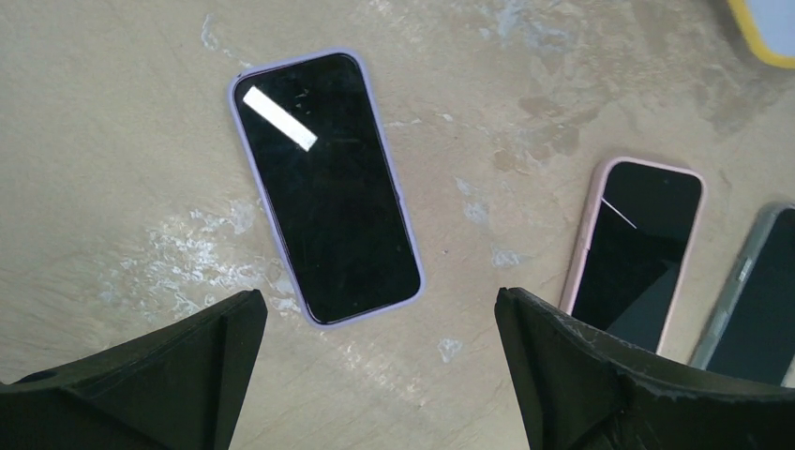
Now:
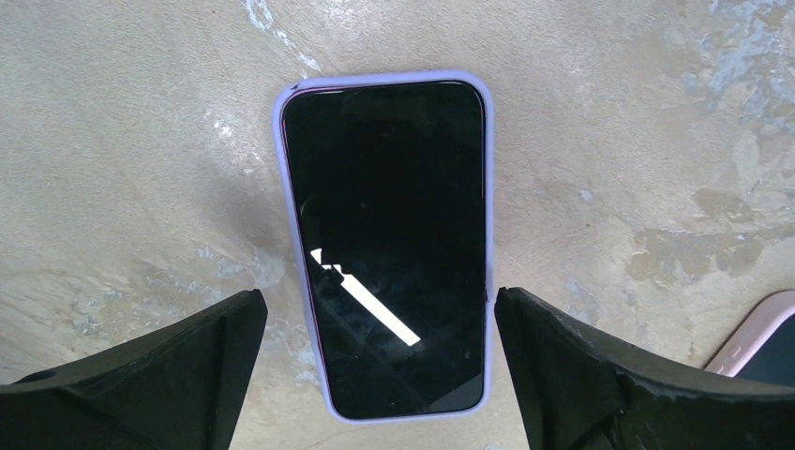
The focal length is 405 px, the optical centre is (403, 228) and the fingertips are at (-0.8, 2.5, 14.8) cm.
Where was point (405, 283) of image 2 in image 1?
[338, 201]
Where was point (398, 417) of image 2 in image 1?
[362, 313]
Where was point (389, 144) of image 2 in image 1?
[306, 102]
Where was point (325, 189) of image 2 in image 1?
[272, 144]
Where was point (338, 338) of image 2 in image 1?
[303, 255]
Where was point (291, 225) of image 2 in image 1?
[255, 177]
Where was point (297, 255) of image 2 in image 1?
[263, 200]
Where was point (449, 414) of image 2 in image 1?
[400, 304]
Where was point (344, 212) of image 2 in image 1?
[286, 154]
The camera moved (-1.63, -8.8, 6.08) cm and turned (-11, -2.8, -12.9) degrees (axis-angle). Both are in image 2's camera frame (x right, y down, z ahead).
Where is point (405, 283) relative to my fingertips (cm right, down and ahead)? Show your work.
Same point in image 1: (338, 201)
Lens distortion: small
Without the rotation = (338, 201) rotated by (11, 2.8, 12.9) degrees = (373, 110)
Parallax in y = 110 - 283 = -173 px
Pixels from centre = 110 - 228 = -118 px
Depth = (focal length × move down - pixels from centre × move ahead) / parallax = (405 × (-8.8) - (-118) × 6.08) / (-173) = (-3564 - (-717.44)) / (-173) = -2846.56 / (-173) = 16.5 cm
Right of the camera = (x - centre x) × depth / focal length = (405 - 403) × 16.5 / 405 = 0.1 cm
Down from the camera = (y - centre y) × depth / focal length = (283 - 228) × 16.5 / 405 = 2.2 cm
From the fingertips = (right, down, depth) - fingertips = (0.1, 2.2, 16.5) - (-0.8, 2.5, 14.8) = (0.9, -0.3, 1.7) cm
Is that point where the fingertips would close? maybe
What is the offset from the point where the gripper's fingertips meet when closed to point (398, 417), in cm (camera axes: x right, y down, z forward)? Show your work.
Same point in image 1: (362, 313)
Lens distortion: small
Without the rotation = (362, 313) rotated by (11, 2.8, 12.9) degrees = (374, 226)
Parallax in y = 226 - 417 = -191 px
Pixels from centre = 226 - 228 = -2 px
Depth = (focal length × move down - pixels from centre × move ahead) / parallax = (405 × (-8.8) - (-2) × 6.08) / (-191) = (-3564 - (-12.16)) / (-191) = -3551.84 / (-191) = 18.6 cm
Right of the camera = (x - centre x) × depth / focal length = (398 - 403) × 18.6 / 405 = -0.2 cm
Down from the camera = (y - centre y) × depth / focal length = (417 - 228) × 18.6 / 405 = 8.7 cm
From the fingertips = (right, down, depth) - fingertips = (-0.2, 8.7, 18.6) - (-0.8, 2.5, 14.8) = (0.6, 6.2, 3.8) cm
Is that point where the fingertips would close? no
